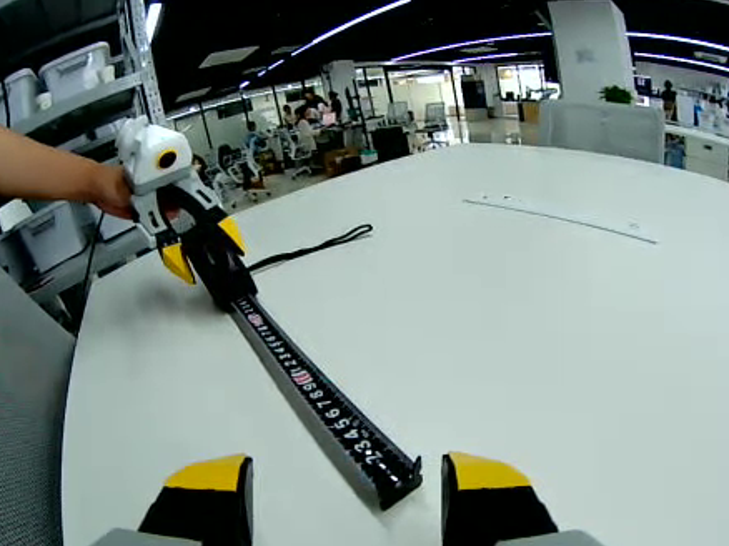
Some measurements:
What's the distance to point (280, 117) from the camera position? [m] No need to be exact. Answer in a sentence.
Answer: From the viewpoint of this photo, point (280, 117) is 5.47 meters away.
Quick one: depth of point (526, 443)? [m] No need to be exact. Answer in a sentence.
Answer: From the viewpoint of this photo, point (526, 443) is 0.15 meters away.
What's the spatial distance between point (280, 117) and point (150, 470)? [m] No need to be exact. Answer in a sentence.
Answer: The real-world distance between point (280, 117) and point (150, 470) is approximately 6.13 meters.
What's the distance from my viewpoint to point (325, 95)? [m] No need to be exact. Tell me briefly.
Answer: The range from the camera to point (325, 95) is 5.50 meters.
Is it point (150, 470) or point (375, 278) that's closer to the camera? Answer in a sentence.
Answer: Of the two, point (150, 470) and point (375, 278), the one nearest the camera is point (150, 470).
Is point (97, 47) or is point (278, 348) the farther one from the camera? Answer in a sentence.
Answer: In terms of distance to the camera, between point (97, 47) and point (278, 348) the larger belongs to point (97, 47).
